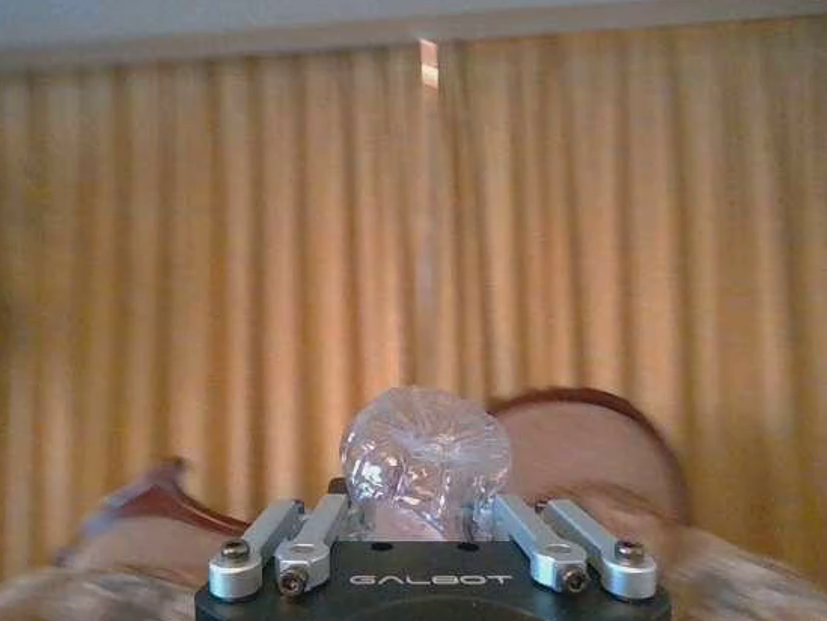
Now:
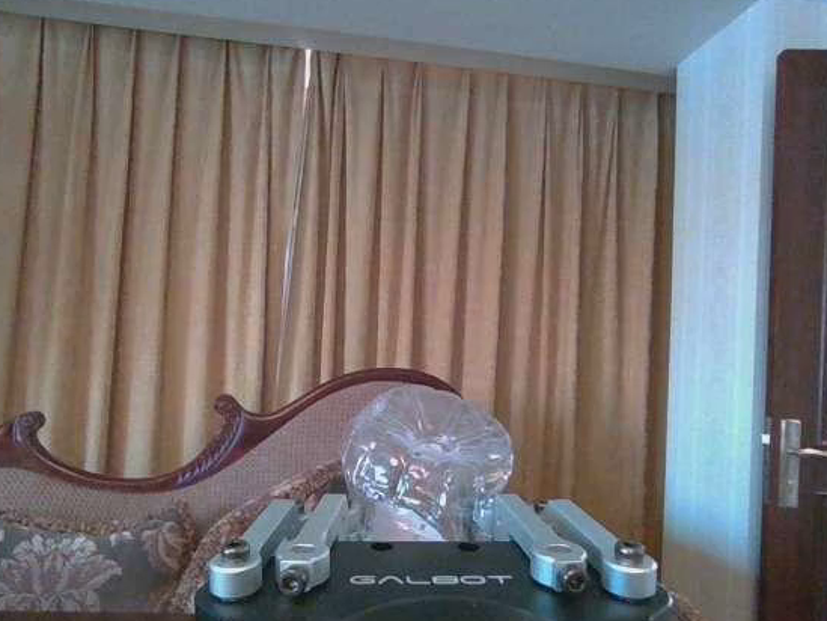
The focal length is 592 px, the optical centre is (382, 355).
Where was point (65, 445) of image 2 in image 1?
[214, 491]
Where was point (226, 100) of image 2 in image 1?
[346, 111]
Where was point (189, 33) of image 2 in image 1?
[303, 49]
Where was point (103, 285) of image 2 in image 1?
[238, 319]
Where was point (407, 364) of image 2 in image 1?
[570, 379]
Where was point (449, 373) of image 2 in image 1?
[622, 386]
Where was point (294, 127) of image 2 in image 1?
[420, 128]
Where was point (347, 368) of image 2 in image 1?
[500, 389]
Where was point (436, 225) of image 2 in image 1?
[590, 215]
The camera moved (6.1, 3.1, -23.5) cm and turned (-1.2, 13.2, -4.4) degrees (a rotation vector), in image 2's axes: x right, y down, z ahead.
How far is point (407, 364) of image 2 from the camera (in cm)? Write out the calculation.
Same point in image 1: (570, 379)
Lens distortion: small
With the camera's turn undone = (570, 379) rotated by (1.2, -13.2, 4.4) degrees = (426, 374)
Shift in x = 426 - 407 = 19 px
Pixels from centre = 426 - 382 = 44 px
Depth = (focal length × move right - pixels from centre × move ahead) / shift = (592 × 6.1 - 44 × (-23.5)) / 19 = (3611.2 - (-1034)) / 19 = 4645.2 / 19 = 244.5 cm
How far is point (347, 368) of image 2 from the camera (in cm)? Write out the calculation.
Same point in image 1: (500, 389)
Lens distortion: small
With the camera's turn undone = (500, 389) rotated by (1.2, -13.2, 4.4) degrees = (360, 380)
Shift in x = 360 - 347 = 13 px
Pixels from centre = 360 - 382 = -22 px
Depth = (focal length × move right - pixels from centre × move ahead) / shift = (592 × 6.1 - (-22) × (-23.5)) / 13 = (3611.2 - 517) / 13 = 3094.2 / 13 = 238.0 cm
